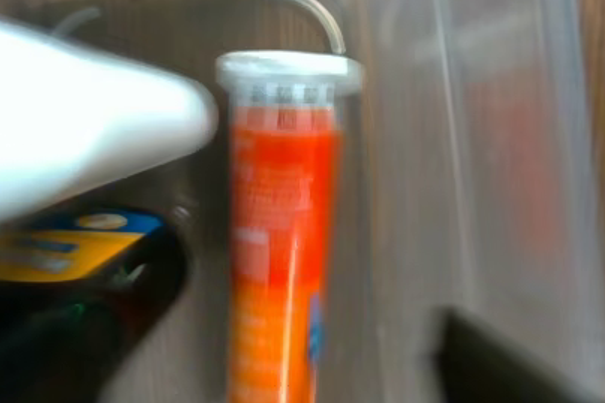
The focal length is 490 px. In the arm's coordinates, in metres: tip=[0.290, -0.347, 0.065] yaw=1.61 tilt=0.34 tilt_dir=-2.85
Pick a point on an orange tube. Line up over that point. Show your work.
Orange tube: pixel (286, 137)
Spot straight below the gripper: (280, 274)
Offset right in the picture ≈ 0.001 m
Offset up in the picture ≈ 0.036 m
Picture right, in the arm's axes = (cos(yaw), sin(yaw)) = (cos(1.61), sin(1.61)) = (-0.039, 0.999)
Picture up, in the arm's axes = (-sin(yaw), cos(yaw)) = (-0.999, -0.039)
Move = offset right × picture right + offset up × picture up = 0.001 × (-0.039, 0.999) + 0.036 × (-0.999, -0.039) = (-0.036, 0.000) m
Goal = tip + move = (0.290, -0.347) + (-0.036, 0.000) = (0.254, -0.347) m
Distance to move = √((-0.036)² + 0.000²) = 0.036 m
Lined up before moving (within 0.02 m)? 0.036 ≥ 0.02, so no
